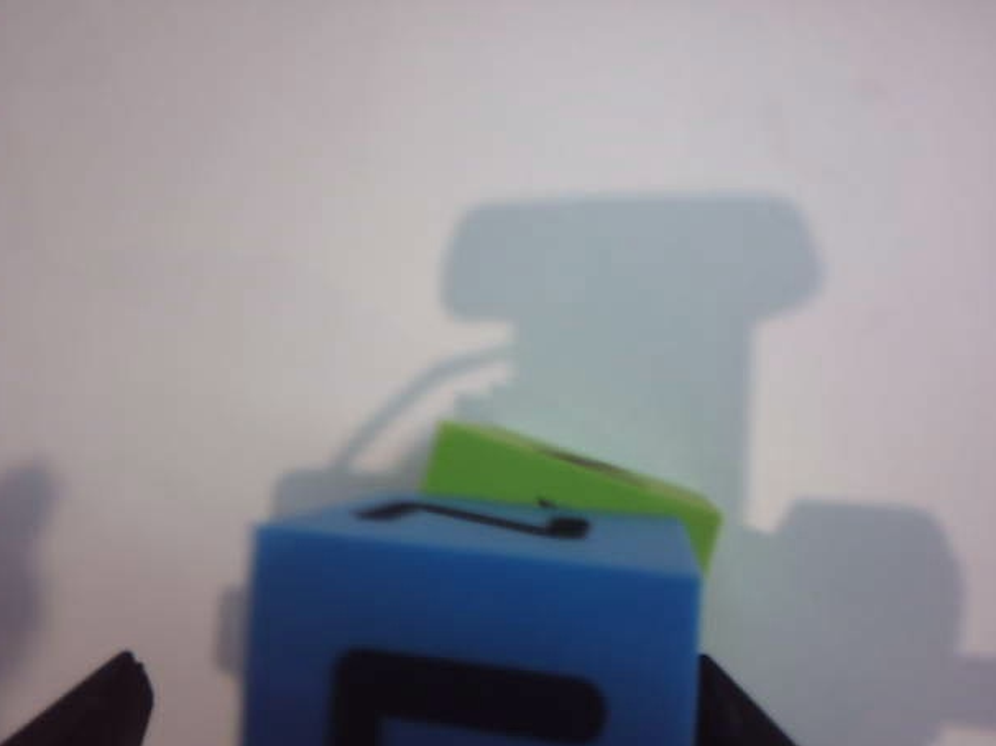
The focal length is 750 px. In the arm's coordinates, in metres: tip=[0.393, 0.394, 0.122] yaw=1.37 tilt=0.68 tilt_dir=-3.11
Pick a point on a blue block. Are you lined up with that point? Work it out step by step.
Blue block: at (465, 659)
Where the gripper would land if it went straight down: (419, 682)
Offset right in the image ≈ 0.009 m
Offset up in the image ≈ 0.006 m
Image right, in the arm's axes = (cos(yaw), sin(yaw)) = (cos(1.37), sin(1.37)) = (0.199, 0.980)
Image up, in the arm's axes = (-sin(yaw), cos(yaw)) = (-0.980, 0.199)
Move = offset right × image right + offset up × image up = 0.009 × (0.199, 0.980) + 0.006 × (-0.980, 0.199) = (-0.004, 0.010) m
Goal = tip + move = (0.393, 0.394) + (-0.004, 0.010) = (0.389, 0.404) m
Distance to move = √((-0.004)² + 0.010²) = 0.011 m
Lined up (within 0.02 m)? 0.011 < 0.02, so yes
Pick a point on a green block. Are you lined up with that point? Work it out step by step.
Green block: at (579, 483)
Where the gripper would land if it went straight down: (419, 682)
Offset right in the image ≈ 0.017 m
Offset up in the image ≈ 0.025 m
Image right, in the arm's axes = (cos(yaw), sin(yaw)) = (cos(1.37), sin(1.37)) = (0.199, 0.980)
Image up, in the arm's axes = (-sin(yaw), cos(yaw)) = (-0.980, 0.199)
Move = offset right × image right + offset up × image up = 0.017 × (0.199, 0.980) + 0.025 × (-0.980, 0.199) = (-0.021, 0.022) m
Goal = tip + move = (0.393, 0.394) + (-0.021, 0.022) = (0.372, 0.416) m
Distance to move = √((-0.021)² + 0.022²) = 0.030 m
Lined up (within 0.02 m)? 0.030 ≥ 0.02, so no
